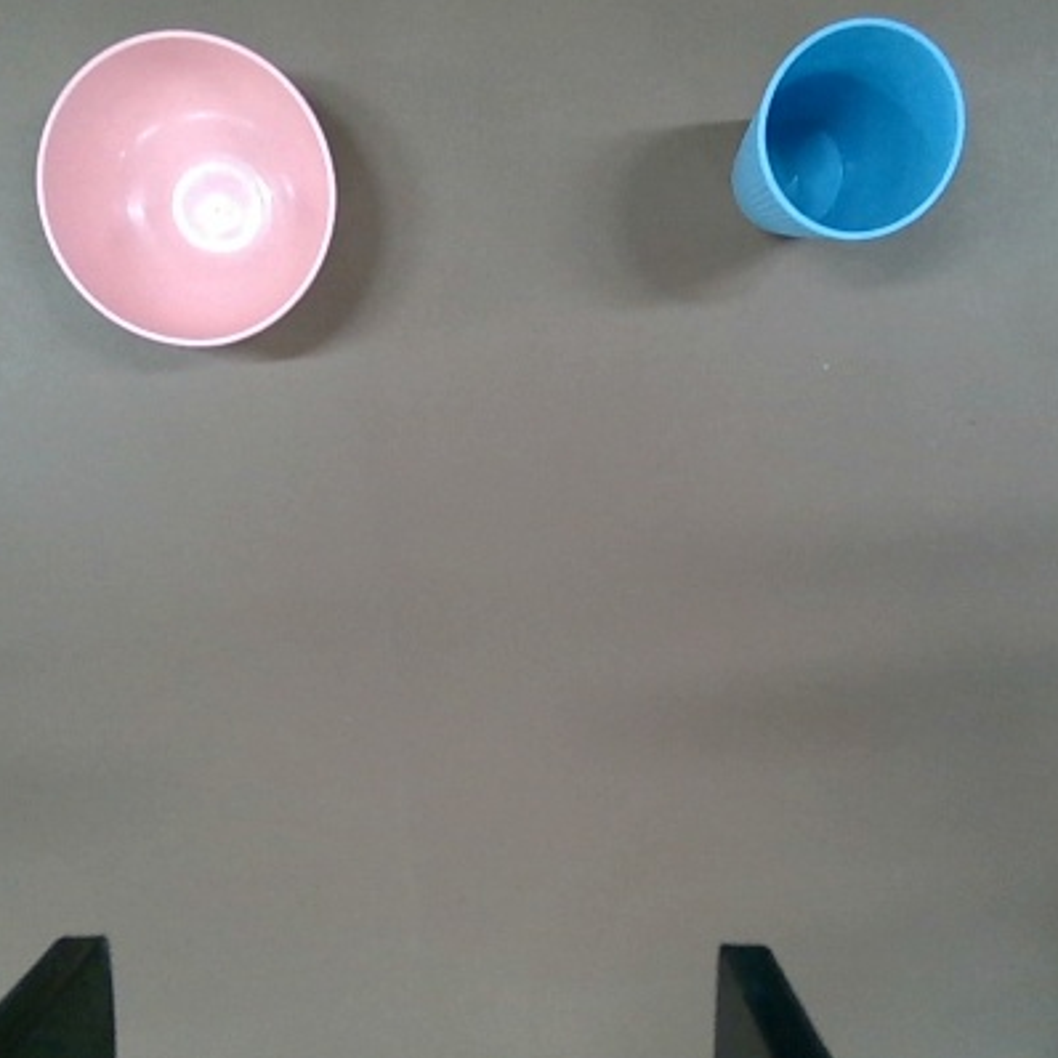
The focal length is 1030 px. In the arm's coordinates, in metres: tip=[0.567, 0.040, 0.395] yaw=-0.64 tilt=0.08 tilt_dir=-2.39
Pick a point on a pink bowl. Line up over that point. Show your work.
Pink bowl: at (187, 190)
Going straight down, the gripper lands at: (475, 560)
Gap right in the image: about -0.138 m
Gap up in the image: about 0.189 m
Image right, in the arm's axes = (cos(yaw), sin(yaw)) = (cos(-0.64), sin(-0.64)) = (0.802, -0.597)
Image up, in the arm's axes = (-sin(yaw), cos(yaw)) = (0.597, 0.802)
Move = gap right * image right + gap up * image up = -0.138 * (0.802, -0.597) + 0.189 * (0.597, 0.802) = (0.002, 0.234) m
Goal = tip + move = (0.567, 0.040) + (0.002, 0.234) = (0.569, 0.274) m
Distance to move = sqrt(0.002^2 + 0.234^2) = 0.234 m
Lined up before moving (within 0.02 m)? 0.234 >= 0.02, so no
